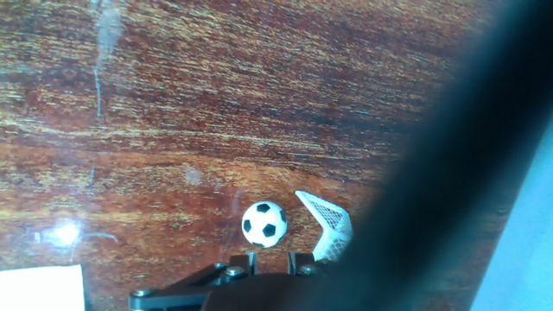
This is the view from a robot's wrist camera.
Could you tell me whether the soccer ball would fit into a gap 0.02 m wide?
[A] Yes
[B] No
B
